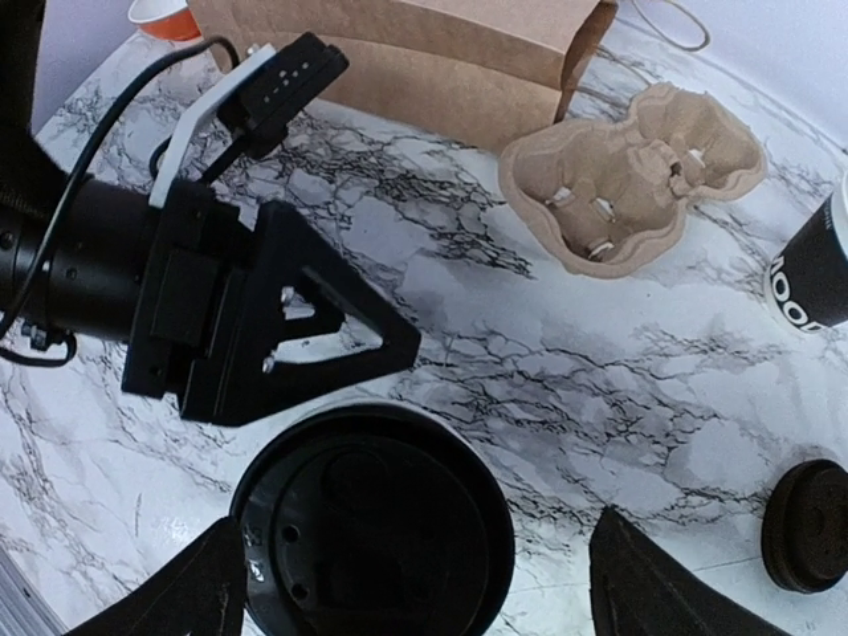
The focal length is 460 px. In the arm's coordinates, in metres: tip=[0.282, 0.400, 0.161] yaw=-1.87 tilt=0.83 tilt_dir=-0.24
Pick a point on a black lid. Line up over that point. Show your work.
Black lid: at (375, 520)
Going straight down, the gripper lands at: (422, 536)
Offset right in the picture ≈ -0.013 m
Offset up in the picture ≈ 0.004 m
Picture right, in the arm's axes = (cos(yaw), sin(yaw)) = (cos(-1.87), sin(-1.87)) = (-0.295, -0.956)
Picture up, in the arm's axes = (-sin(yaw), cos(yaw)) = (0.956, -0.295)
Move = offset right * picture right + offset up * picture up = -0.013 * (-0.295, -0.956) + 0.004 * (0.956, -0.295) = (0.008, 0.011) m
New position = tip + move = (0.282, 0.400) + (0.008, 0.011) = (0.290, 0.411) m
Distance to move = sqrt(0.008^2 + 0.011^2) = 0.014 m
Lined up before moving (within 0.02 m)? 0.014 < 0.02, so yes
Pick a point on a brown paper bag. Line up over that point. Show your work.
Brown paper bag: at (475, 72)
Going straight down, the gripper lands at: (422, 536)
Offset right in the picture ≈ 0.035 m
Offset up in the picture ≈ 0.255 m
Picture right, in the arm's axes = (cos(yaw), sin(yaw)) = (cos(-1.87), sin(-1.87)) = (-0.295, -0.956)
Picture up, in the arm's axes = (-sin(yaw), cos(yaw)) = (0.956, -0.295)
Move = offset right * picture right + offset up * picture up = 0.035 * (-0.295, -0.956) + 0.255 * (0.956, -0.295) = (0.233, -0.109) m
New position = tip + move = (0.282, 0.400) + (0.233, -0.109) = (0.515, 0.291) m
Distance to move = sqrt(0.233^2 + (-0.109)^2) = 0.257 m
Lined up before moving (within 0.02 m)? 0.257 >= 0.02, so no
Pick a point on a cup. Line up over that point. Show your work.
Cup: at (804, 290)
Going straight down, the gripper lands at: (422, 536)
Offset right in the picture ≈ 0.240 m
Offset up in the picture ≈ 0.103 m
Picture right, in the arm's axes = (cos(yaw), sin(yaw)) = (cos(-1.87), sin(-1.87)) = (-0.295, -0.956)
Picture up, in the arm's axes = (-sin(yaw), cos(yaw)) = (0.956, -0.295)
Move = offset right * picture right + offset up * picture up = 0.240 * (-0.295, -0.956) + 0.103 * (0.956, -0.295) = (0.028, -0.260) m
New position = tip + move = (0.282, 0.400) + (0.028, -0.260) = (0.310, 0.140) m
Distance to move = sqrt(0.028^2 + (-0.260)^2) = 0.262 m
Lined up before moving (within 0.02 m)? 0.262 >= 0.02, so no
